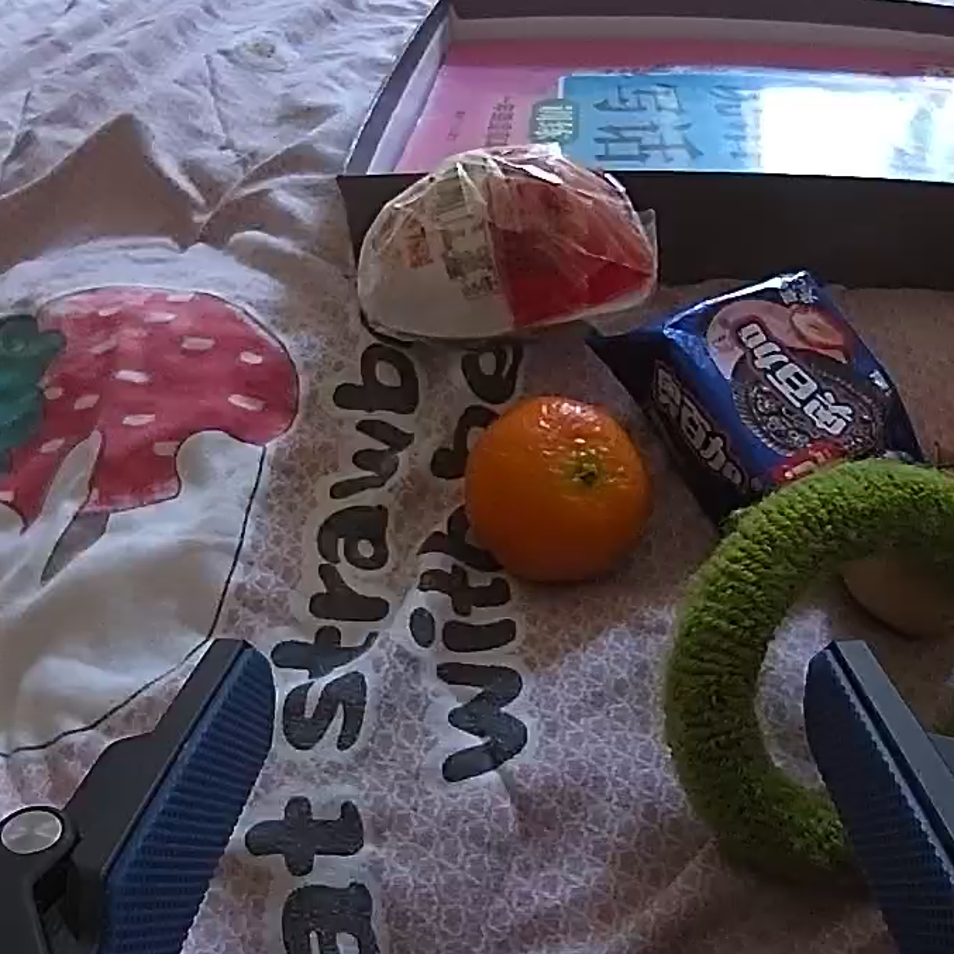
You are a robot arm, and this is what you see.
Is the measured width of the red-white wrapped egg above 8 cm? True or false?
False.

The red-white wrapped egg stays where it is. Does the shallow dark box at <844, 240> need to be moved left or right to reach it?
left

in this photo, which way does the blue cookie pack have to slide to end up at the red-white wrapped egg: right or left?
left

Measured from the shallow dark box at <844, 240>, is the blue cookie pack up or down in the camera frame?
down

